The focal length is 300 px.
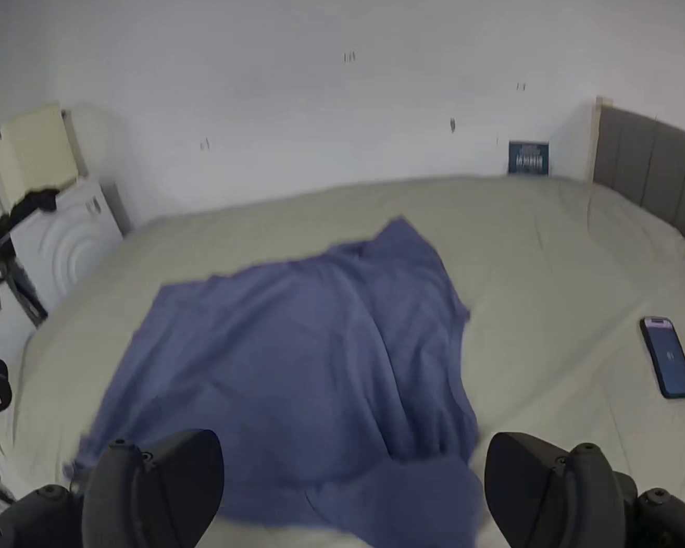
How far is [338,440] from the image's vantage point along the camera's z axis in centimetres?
29.7

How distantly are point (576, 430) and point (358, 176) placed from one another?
1.061m

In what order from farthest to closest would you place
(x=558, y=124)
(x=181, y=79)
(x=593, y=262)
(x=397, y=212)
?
1. (x=181, y=79)
2. (x=558, y=124)
3. (x=397, y=212)
4. (x=593, y=262)

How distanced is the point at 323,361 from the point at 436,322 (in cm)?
17.4

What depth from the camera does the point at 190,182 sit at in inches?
47.33

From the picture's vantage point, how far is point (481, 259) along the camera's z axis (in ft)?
1.732

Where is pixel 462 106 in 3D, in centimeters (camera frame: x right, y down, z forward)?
(42.1, -61.7, 90.9)

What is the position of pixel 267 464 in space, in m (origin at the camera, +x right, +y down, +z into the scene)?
(-0.088, 0.213, 0.282)

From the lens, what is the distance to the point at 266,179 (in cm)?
116.1

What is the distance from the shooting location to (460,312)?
42.1 cm

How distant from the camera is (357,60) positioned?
87.0 cm

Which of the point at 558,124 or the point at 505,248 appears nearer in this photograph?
the point at 505,248

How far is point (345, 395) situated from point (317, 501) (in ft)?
0.456

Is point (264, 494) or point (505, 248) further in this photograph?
point (505, 248)

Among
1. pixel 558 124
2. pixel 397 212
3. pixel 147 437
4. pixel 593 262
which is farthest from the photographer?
pixel 558 124

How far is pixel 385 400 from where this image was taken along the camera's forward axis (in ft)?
1.034

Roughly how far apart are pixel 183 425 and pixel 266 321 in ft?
0.719

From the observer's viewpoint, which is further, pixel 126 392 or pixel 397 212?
pixel 397 212

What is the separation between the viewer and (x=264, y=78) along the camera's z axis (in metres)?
0.932

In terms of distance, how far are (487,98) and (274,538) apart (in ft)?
4.162

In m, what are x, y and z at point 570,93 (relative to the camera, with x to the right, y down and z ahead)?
(0.852, -0.720, 0.772)

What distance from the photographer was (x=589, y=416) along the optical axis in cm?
24.2

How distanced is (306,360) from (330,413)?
96mm
